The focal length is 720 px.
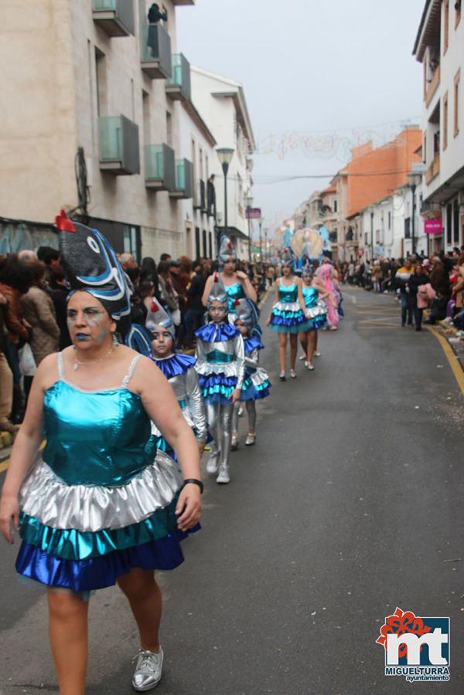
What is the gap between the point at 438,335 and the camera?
55.5 feet

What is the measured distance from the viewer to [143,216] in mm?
20609

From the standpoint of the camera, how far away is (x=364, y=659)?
11.3ft

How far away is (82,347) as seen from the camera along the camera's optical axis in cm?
293

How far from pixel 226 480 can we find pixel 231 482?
0.08 meters

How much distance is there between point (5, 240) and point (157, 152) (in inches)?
443

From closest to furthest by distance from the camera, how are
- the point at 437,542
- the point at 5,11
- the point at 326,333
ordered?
the point at 437,542, the point at 5,11, the point at 326,333

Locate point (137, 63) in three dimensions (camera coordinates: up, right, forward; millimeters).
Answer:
(7884, -2628, 19938)

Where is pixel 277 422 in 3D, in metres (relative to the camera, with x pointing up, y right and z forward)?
(-0.91, 0.55, 8.72)

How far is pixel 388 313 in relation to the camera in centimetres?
2389

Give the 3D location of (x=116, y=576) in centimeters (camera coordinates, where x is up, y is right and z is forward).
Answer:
(-93, -47, 290)

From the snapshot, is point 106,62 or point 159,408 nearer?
point 159,408

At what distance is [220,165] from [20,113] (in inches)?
1283

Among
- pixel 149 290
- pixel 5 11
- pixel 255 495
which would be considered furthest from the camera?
pixel 5 11

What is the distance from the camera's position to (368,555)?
4.65 meters

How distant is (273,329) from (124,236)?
8.49 metres

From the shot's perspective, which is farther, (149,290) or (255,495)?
(149,290)

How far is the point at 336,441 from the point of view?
7.62 m

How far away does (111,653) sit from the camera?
3582mm

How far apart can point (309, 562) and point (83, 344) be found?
2.42 meters

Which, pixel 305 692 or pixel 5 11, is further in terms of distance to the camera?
pixel 5 11

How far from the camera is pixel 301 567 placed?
177 inches

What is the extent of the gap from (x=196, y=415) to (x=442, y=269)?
15098 mm
